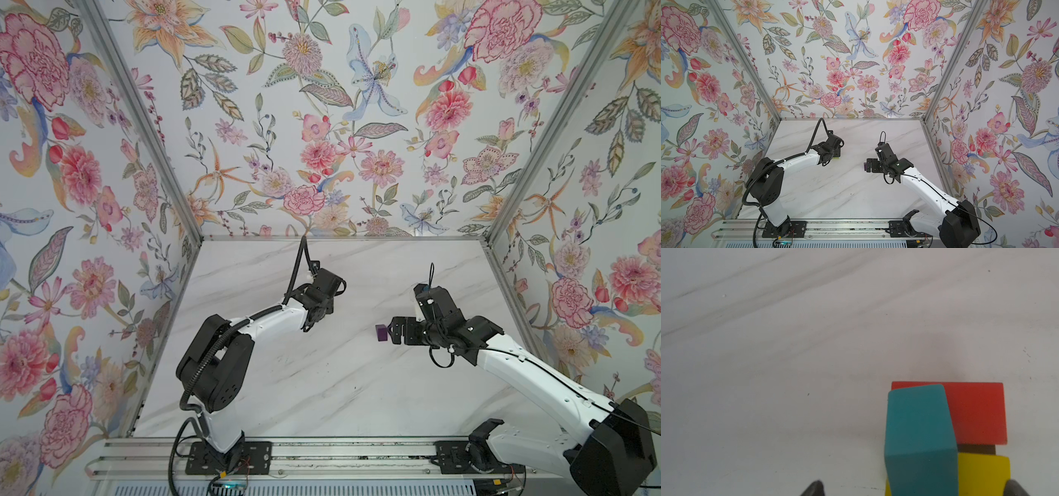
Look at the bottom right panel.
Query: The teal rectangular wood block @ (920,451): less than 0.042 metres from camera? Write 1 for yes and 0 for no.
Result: 0
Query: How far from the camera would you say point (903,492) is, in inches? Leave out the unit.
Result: 4.5
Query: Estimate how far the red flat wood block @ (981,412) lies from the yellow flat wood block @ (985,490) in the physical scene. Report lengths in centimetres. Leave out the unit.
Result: 3.5
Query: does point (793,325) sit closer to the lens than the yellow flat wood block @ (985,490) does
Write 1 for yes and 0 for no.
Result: 0
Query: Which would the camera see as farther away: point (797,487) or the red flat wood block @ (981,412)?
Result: point (797,487)
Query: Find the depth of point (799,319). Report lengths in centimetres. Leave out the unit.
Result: 23.7
